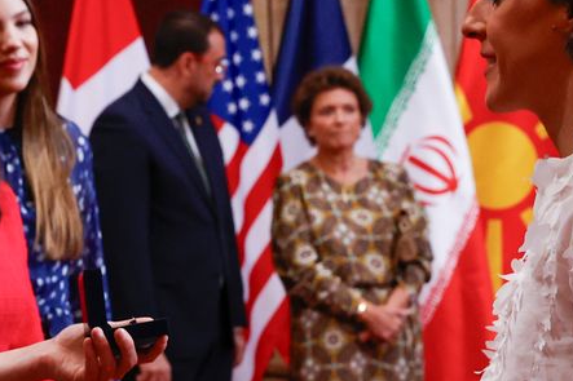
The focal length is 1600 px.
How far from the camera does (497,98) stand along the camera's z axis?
6.71ft

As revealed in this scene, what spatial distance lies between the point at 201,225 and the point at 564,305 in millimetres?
3231

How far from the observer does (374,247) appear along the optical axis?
206 inches

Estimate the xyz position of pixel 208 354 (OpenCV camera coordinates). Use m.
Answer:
(-0.25, 0.52, 5.11)

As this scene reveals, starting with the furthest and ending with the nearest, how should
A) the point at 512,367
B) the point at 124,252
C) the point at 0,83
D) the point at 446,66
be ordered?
the point at 446,66 > the point at 124,252 > the point at 0,83 > the point at 512,367

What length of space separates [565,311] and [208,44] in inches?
131

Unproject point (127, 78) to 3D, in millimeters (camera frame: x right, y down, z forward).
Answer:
(-544, -386, 5465)

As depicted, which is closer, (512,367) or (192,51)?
(512,367)

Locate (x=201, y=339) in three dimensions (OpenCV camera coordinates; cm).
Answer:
(-27, 47, 504)

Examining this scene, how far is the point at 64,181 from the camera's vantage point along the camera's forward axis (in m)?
3.54

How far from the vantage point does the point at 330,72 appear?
5333mm

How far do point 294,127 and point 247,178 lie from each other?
308 millimetres

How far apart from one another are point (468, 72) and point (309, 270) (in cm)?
104

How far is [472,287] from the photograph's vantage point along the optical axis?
560cm

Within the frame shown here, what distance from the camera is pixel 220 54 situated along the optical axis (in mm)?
5171

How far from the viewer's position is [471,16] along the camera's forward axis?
210cm

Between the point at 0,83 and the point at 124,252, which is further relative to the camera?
the point at 124,252

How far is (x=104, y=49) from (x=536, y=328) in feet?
12.2

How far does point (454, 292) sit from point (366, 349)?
20.5 inches

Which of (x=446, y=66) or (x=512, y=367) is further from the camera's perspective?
(x=446, y=66)

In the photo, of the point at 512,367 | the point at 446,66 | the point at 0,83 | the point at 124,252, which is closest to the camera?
the point at 512,367

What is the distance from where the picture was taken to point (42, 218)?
3429 millimetres

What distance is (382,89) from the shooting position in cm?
568
